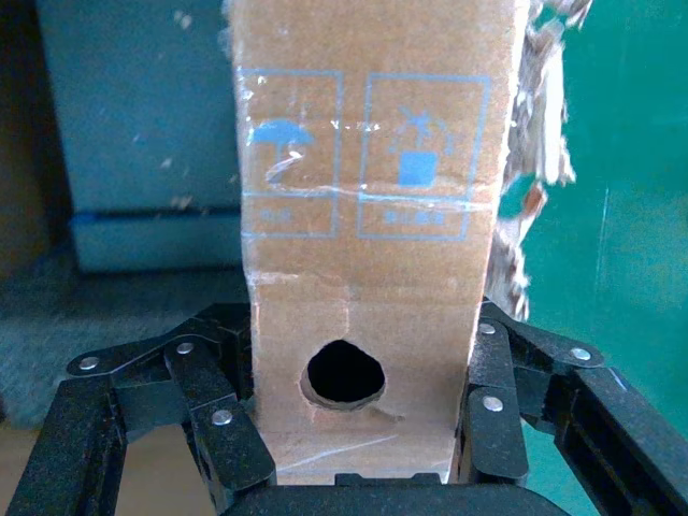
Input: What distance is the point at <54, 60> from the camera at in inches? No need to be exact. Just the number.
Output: 12
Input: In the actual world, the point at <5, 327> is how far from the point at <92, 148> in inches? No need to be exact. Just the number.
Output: 5
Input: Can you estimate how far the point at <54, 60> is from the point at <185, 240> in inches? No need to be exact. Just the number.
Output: 6
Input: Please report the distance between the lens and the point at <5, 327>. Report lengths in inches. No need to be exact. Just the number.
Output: 11
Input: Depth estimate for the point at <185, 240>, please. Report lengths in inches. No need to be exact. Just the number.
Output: 13
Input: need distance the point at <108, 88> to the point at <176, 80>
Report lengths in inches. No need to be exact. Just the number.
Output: 2
